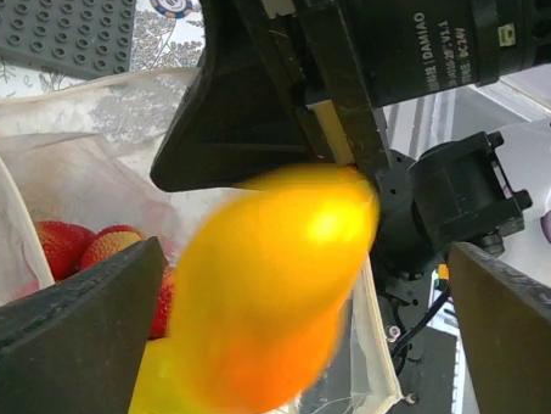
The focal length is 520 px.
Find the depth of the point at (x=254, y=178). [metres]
around 0.207 metres
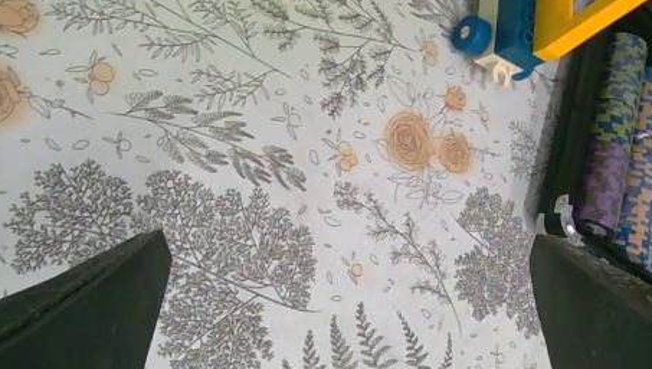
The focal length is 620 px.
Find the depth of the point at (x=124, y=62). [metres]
around 0.309 metres
